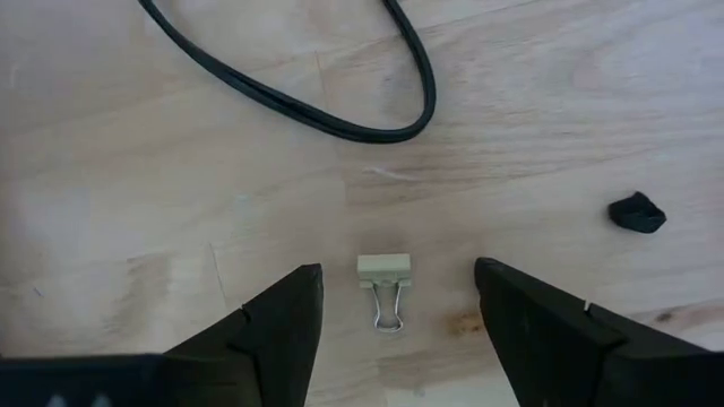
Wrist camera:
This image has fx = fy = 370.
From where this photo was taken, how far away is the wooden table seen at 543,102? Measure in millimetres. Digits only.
102
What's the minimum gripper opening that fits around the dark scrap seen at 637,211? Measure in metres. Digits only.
0.013
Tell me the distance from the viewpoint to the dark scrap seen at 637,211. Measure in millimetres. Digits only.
101
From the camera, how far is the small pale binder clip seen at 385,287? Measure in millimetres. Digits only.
115
